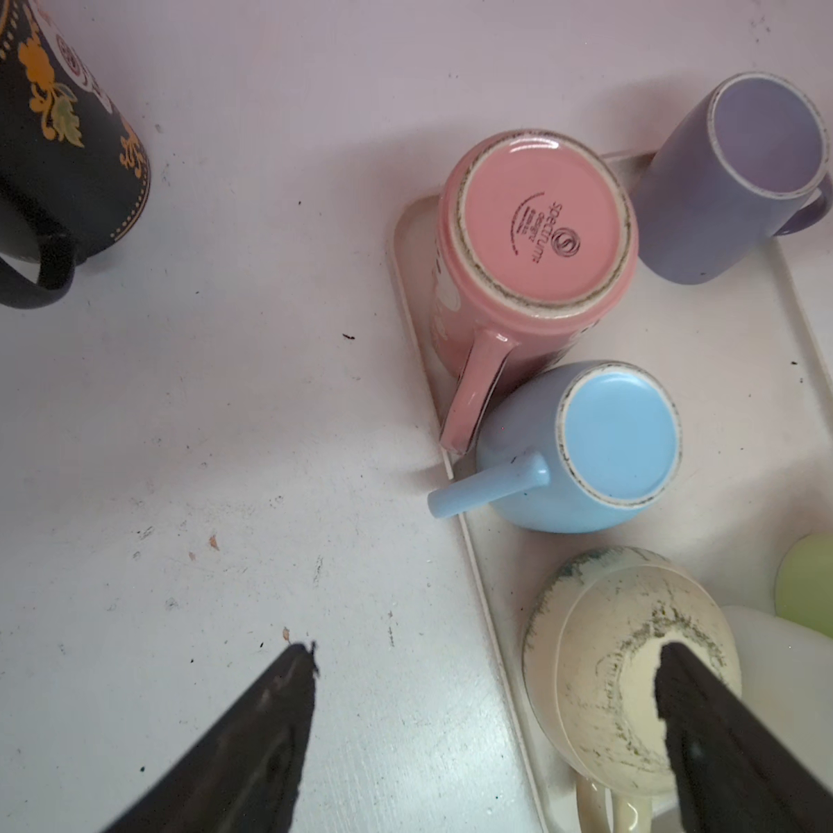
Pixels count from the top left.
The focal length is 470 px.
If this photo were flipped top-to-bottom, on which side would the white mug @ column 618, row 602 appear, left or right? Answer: right
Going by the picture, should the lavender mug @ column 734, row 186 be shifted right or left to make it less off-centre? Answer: left
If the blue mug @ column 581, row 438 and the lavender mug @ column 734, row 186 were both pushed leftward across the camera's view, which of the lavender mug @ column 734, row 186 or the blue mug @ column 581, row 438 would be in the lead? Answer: the blue mug
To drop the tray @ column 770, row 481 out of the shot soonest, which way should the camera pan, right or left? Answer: left
